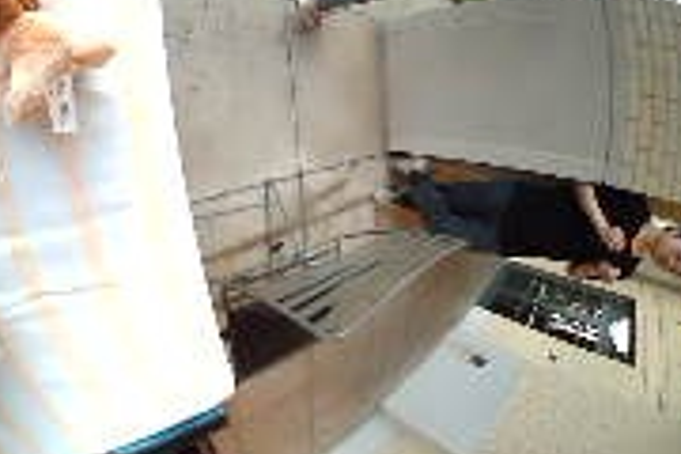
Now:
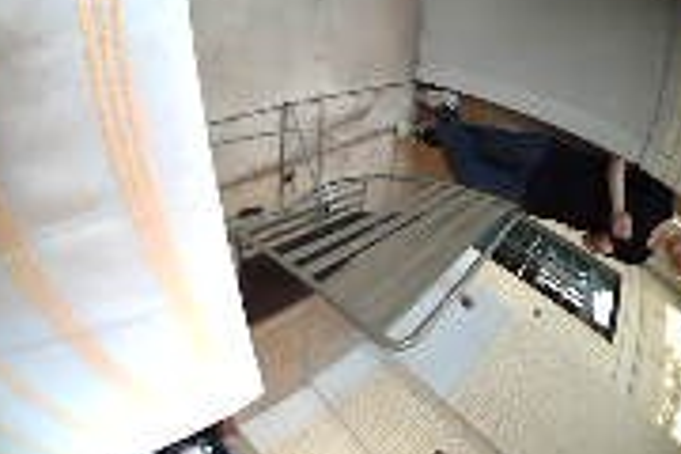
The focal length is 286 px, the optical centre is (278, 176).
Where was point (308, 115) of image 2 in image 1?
[290, 189]
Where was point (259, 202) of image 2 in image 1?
[249, 267]
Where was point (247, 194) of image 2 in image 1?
[239, 263]
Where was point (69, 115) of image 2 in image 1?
[125, 162]
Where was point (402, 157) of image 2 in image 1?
[382, 222]
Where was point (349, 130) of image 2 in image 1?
[331, 201]
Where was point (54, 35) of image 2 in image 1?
[121, 128]
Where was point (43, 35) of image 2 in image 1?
[116, 127]
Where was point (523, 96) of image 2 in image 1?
[488, 148]
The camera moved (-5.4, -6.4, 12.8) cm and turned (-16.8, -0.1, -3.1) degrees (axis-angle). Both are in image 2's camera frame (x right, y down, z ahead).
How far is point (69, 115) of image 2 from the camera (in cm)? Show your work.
Same point in image 1: (125, 162)
Lens distortion: too large to triangulate
Depth ≈ 9.1 cm
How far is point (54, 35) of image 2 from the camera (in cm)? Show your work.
Same point in image 1: (121, 128)
Lens distortion: too large to triangulate
Depth ≈ 7.7 cm
